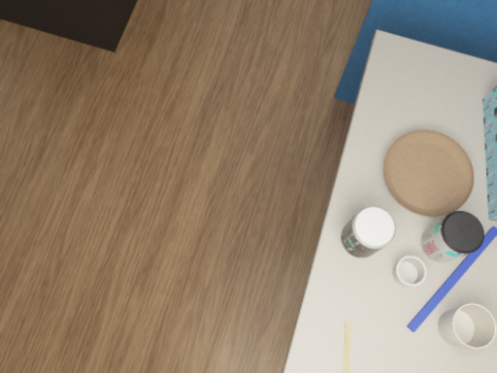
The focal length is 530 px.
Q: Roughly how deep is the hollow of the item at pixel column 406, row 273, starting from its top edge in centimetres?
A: about 3.2cm
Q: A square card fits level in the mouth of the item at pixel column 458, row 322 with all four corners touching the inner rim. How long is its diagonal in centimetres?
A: about 6.9cm
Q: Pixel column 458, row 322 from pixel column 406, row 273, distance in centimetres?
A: about 12.3cm
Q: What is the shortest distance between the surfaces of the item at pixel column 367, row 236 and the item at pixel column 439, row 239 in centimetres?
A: about 7.6cm
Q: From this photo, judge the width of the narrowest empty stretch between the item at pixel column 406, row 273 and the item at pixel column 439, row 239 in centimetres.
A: about 2.5cm
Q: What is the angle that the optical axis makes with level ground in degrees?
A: about 73 degrees
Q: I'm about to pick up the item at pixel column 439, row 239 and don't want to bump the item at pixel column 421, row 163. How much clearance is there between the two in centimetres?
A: about 1.0cm
